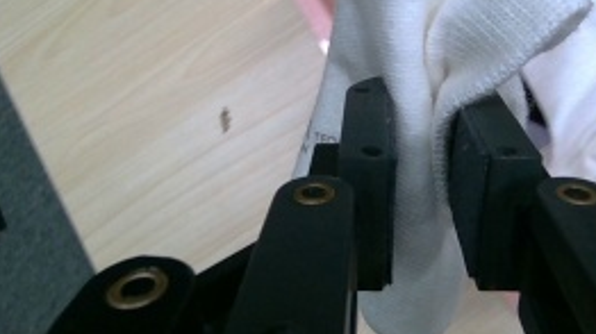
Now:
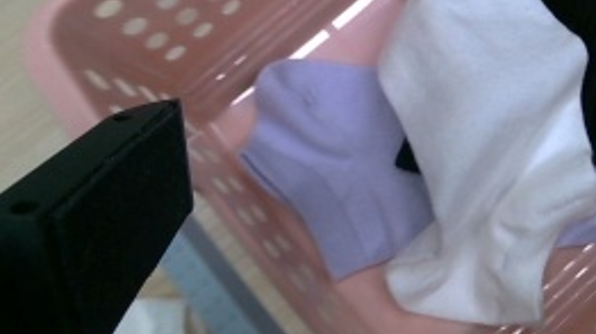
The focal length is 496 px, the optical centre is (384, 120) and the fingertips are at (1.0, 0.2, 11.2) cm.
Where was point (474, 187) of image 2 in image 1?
[579, 117]
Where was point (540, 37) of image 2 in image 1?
out of view
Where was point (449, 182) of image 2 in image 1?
[563, 111]
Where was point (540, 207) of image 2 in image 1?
out of view
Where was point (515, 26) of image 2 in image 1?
out of view
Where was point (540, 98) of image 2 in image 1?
out of view
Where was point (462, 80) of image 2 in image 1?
[574, 42]
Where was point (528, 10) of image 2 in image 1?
out of view
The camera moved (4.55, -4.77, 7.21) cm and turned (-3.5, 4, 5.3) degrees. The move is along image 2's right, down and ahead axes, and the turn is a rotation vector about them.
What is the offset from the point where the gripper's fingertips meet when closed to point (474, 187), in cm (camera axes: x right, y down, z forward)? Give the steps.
Match in image 1: (579, 117)
Lens distortion: small
Without the rotation = (579, 117) rotated by (3.5, -4, -5.3) degrees = (538, 71)
Parallax in y = 71 - 187 = -116 px
Pixels from centre = 71 - 120 = -49 px
Depth = (focal length * move down - pixels from centre * move ahead) / parallax = (496 * (-4.77) - (-49) * 7.21) / (-116) = (-2365.92 - (-353.29)) / (-116) = -2012.63 / (-116) = 17.4 cm
Right of the camera = (x - centre x) * depth / focal length = (474 - 384) * 17.4 / 496 = 3.2 cm
Down from the camera = (y - centre y) * depth / focal length = (187 - 120) * 17.4 / 496 = 2.4 cm
From the fingertips = (right, down, depth) - fingertips = (3.2, 2.4, 17.4) - (1.0, 0.2, 11.2) = (2.2, 2.2, 6.2) cm
Between the fingers? no
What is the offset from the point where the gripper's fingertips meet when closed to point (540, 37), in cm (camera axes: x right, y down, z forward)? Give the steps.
Match in image 1: out of view, so can't triangulate
Depth ≈ 18.9 cm
Right of the camera = (x - centre x) * depth / focal length = (540 - 384) * 18.9 / 496 = 5.9 cm
Down from the camera = (y - centre y) * depth / focal length = (37 - 120) * 18.9 / 496 = -3.2 cm
From the fingertips = (right, down, depth) - fingertips = (5.9, -3.2, 18.9) - (1.0, 0.2, 11.2) = (4.9, -3.4, 7.7) cm
Between the fingers? no
